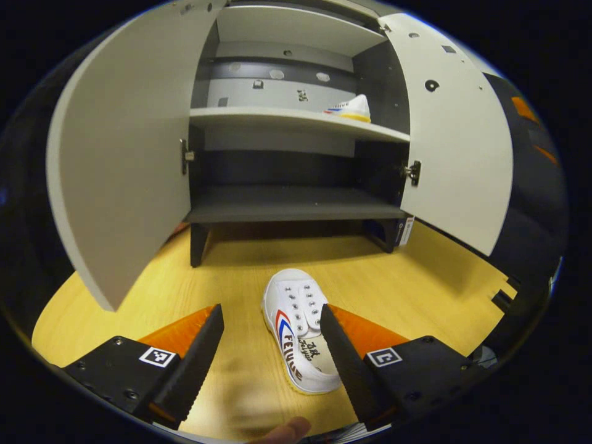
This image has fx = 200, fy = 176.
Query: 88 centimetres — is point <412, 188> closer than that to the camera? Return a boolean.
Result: true
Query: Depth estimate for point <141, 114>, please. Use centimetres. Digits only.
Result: 10.5
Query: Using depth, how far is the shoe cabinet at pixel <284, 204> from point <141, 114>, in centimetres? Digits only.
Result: 28.9
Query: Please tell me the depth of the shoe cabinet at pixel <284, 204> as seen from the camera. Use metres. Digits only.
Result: 0.364
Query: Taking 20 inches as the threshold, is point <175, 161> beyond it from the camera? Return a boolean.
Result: false
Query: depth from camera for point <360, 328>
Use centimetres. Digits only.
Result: 10.6
